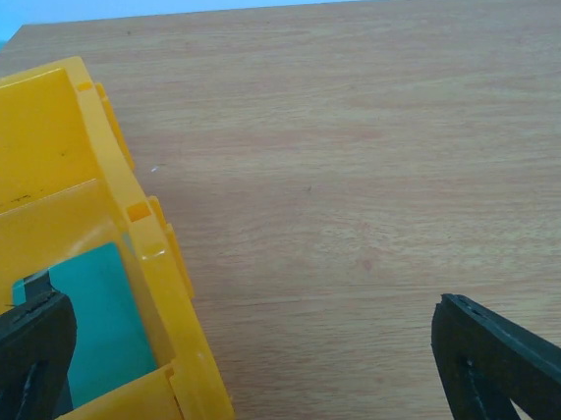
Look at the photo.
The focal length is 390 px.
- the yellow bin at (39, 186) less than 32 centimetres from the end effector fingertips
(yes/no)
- Yes.
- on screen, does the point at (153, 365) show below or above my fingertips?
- Below.
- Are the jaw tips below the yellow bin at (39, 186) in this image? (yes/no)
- Yes.
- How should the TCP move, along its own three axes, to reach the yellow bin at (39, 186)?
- Left 12.9 centimetres, then down 3.0 centimetres, then forward 13.1 centimetres.
